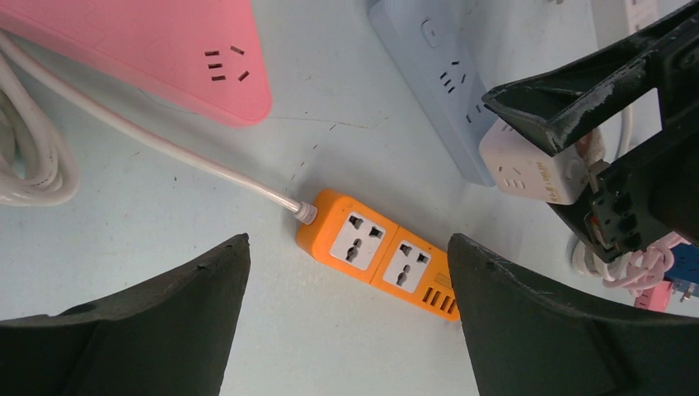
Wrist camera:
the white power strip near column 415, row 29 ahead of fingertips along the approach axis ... 6.6 inches
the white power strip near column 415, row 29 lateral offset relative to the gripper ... right: 1.8 inches
